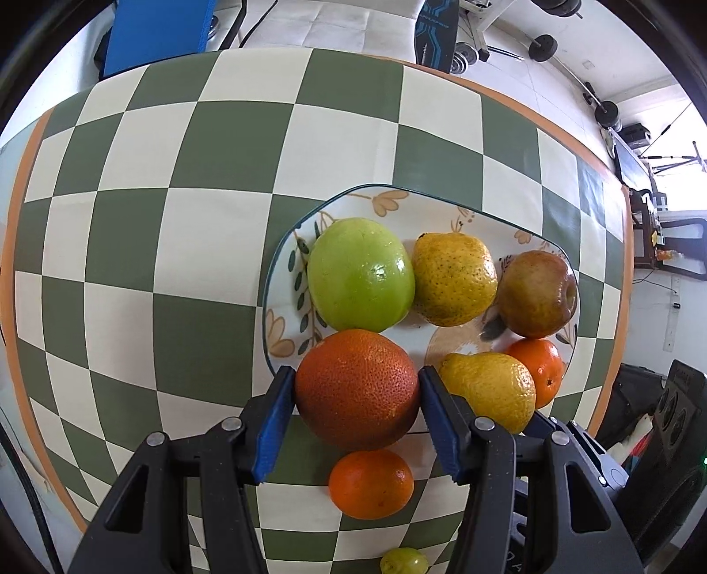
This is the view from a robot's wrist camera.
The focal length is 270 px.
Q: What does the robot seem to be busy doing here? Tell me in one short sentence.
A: It seems to be moving fruit onto or off a plate.
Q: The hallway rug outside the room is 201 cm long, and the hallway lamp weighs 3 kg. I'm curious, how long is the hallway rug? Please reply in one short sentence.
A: The hallway rug is 201 cm long.
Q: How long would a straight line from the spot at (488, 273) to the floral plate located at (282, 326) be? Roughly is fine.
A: 5 inches
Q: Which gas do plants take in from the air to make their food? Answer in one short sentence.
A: Plants take in carbon dioxide.
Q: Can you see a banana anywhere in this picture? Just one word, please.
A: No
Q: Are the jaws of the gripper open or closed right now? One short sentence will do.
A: The gripper is closed around a round reddish-orange fruit.
